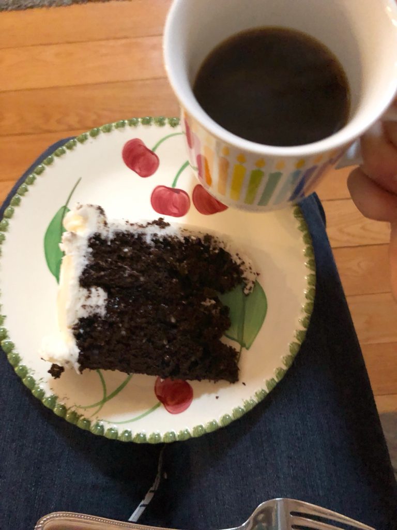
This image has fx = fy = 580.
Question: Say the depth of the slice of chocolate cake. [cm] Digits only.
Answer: 35.1

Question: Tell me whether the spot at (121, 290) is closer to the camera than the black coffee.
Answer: No.

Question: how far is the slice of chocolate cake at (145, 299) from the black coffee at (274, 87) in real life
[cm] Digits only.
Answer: 14.4

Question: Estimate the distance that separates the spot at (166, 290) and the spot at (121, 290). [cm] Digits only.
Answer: 2.7

